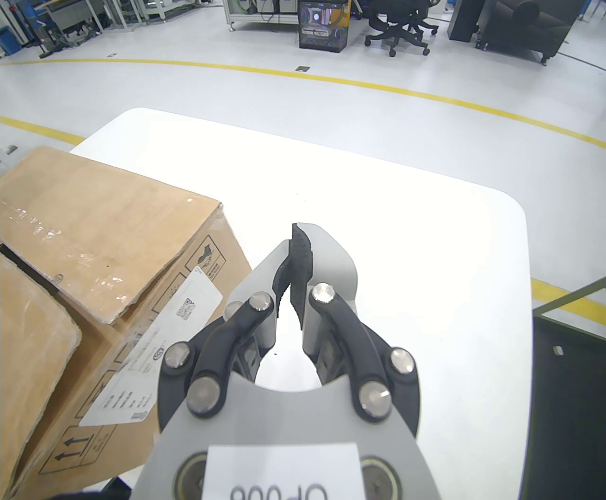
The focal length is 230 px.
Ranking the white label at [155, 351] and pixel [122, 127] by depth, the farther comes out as pixel [122, 127].
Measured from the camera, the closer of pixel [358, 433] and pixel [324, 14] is pixel [358, 433].
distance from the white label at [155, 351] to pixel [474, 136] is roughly 195 centimeters
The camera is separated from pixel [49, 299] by 15 centimeters.
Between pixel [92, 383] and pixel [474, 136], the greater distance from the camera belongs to pixel [474, 136].
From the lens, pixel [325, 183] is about 42 centimeters away.
